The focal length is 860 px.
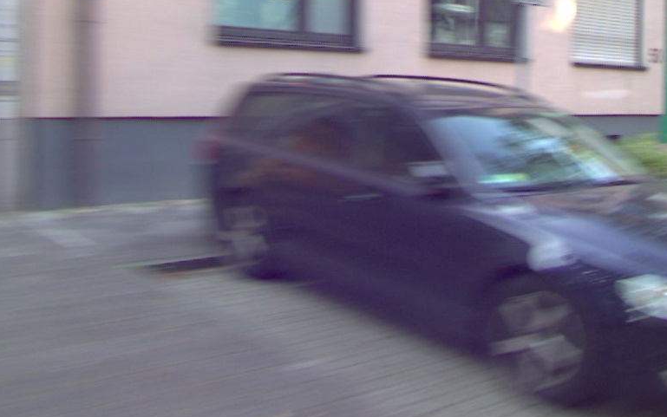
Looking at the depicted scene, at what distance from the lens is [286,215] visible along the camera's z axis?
5.94 metres

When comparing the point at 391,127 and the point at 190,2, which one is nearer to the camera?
the point at 391,127

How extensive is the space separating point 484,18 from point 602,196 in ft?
26.4

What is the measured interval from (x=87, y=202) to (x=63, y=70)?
1222 millimetres

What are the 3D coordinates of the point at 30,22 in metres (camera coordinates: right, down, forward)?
(-2.79, -1.65, 7.91)

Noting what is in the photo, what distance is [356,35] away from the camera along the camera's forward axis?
10.4 m

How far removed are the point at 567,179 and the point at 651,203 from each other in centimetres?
53

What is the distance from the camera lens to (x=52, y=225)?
292 inches

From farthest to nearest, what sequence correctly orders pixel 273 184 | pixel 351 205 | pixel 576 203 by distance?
pixel 273 184 → pixel 351 205 → pixel 576 203

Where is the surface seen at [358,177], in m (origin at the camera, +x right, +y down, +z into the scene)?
(0.16, -0.19, 5.24)

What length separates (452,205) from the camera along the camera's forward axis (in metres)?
4.59

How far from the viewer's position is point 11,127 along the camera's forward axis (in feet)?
26.1

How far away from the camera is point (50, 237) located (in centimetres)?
690

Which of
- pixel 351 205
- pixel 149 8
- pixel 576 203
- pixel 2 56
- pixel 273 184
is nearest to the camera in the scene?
pixel 576 203

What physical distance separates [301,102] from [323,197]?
867 millimetres

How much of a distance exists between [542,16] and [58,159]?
7453 mm

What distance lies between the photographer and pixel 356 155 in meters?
5.49

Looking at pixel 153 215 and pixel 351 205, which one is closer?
pixel 351 205

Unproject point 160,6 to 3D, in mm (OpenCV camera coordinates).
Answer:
(-1758, -1981, 8665)

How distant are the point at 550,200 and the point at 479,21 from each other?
7.96m

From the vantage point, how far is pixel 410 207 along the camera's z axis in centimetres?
497

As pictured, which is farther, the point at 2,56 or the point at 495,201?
the point at 2,56

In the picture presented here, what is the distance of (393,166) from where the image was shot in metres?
5.20
